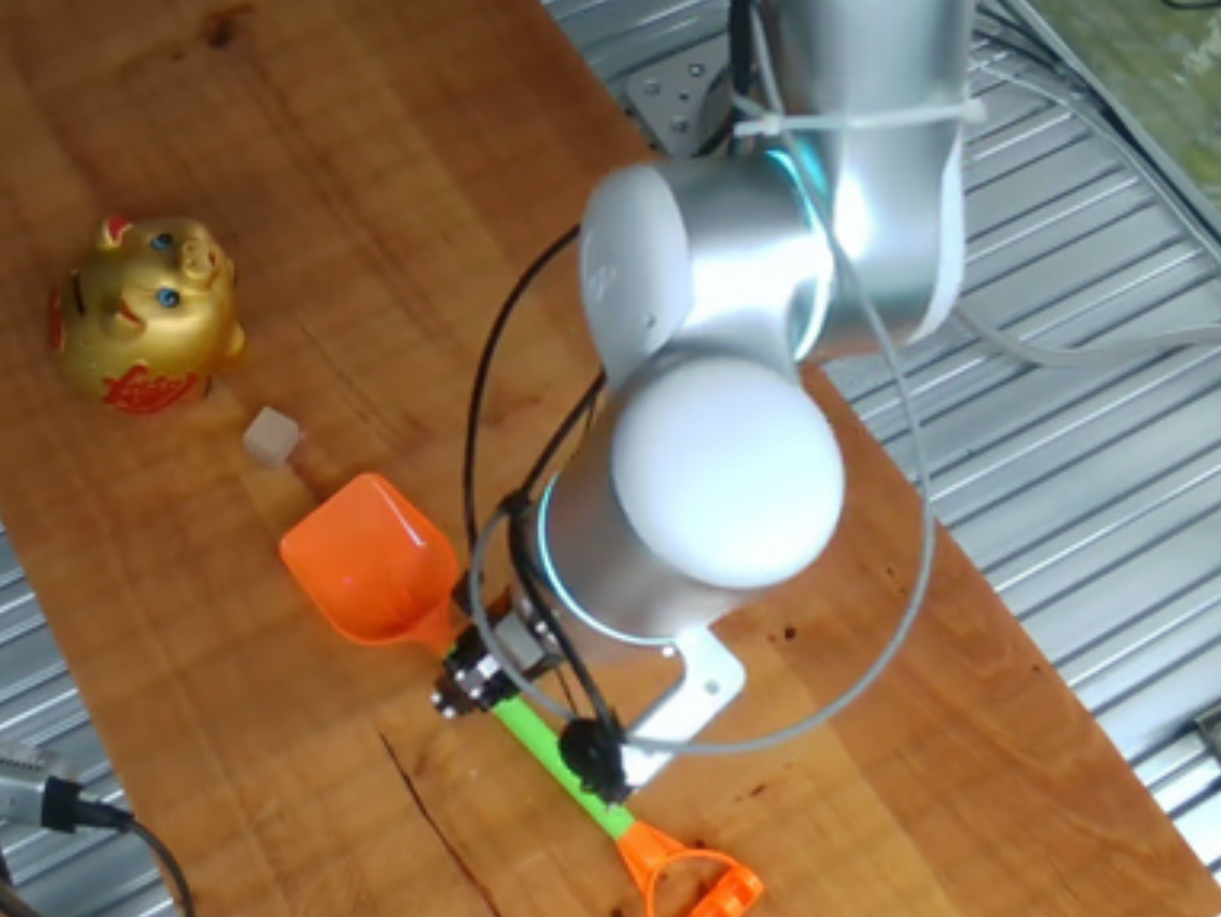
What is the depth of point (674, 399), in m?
0.54
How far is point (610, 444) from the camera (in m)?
0.58
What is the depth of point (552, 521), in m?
0.66
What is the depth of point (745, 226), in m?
0.63
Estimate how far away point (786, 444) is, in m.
0.54
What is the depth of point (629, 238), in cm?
62.6
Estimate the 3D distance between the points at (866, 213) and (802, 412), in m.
0.14
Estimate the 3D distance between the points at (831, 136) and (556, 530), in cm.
20.9
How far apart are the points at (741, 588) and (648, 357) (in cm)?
9.7
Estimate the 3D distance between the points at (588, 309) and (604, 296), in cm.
2.3
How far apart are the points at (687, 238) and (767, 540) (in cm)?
14.8
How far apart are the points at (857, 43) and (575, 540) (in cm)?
23.8
